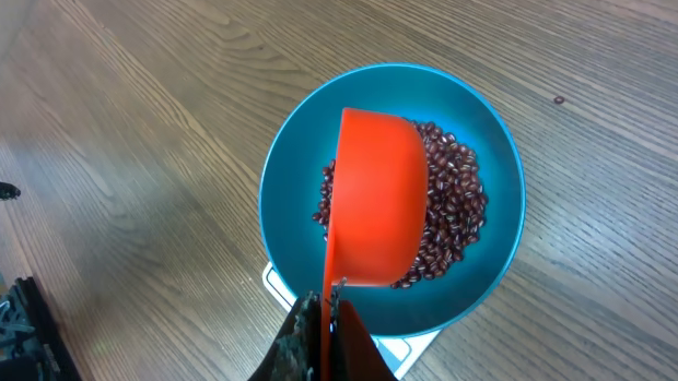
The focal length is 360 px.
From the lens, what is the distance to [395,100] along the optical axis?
255mm

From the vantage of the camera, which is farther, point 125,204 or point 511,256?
point 125,204

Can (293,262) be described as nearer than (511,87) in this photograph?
Yes

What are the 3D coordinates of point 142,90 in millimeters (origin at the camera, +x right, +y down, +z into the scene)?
(-269, -138, 478)

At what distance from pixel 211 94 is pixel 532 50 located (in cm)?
33.8

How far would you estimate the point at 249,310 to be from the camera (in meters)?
0.362

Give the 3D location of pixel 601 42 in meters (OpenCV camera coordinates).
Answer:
(0.196, -0.111, 0.265)

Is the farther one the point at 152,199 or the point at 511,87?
the point at 152,199

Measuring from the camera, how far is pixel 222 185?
1.303 ft

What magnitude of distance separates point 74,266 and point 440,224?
51.6cm

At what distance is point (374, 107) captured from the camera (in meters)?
0.262

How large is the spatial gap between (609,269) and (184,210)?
0.409 m

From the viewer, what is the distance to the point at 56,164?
54.3cm

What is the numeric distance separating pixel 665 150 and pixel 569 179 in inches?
2.31

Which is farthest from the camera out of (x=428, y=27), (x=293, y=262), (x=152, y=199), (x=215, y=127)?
(x=152, y=199)

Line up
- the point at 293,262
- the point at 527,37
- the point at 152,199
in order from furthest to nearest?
1. the point at 152,199
2. the point at 527,37
3. the point at 293,262

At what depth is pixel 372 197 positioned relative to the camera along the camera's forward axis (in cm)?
10.1

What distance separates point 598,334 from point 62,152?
69.5 cm

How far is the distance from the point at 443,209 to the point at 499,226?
0.037 m

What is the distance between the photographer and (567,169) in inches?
10.37

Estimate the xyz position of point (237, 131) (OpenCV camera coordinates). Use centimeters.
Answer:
(-11.4, -6.7, 39.8)

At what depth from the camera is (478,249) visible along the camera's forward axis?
0.780ft

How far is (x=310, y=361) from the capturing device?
0.210 feet
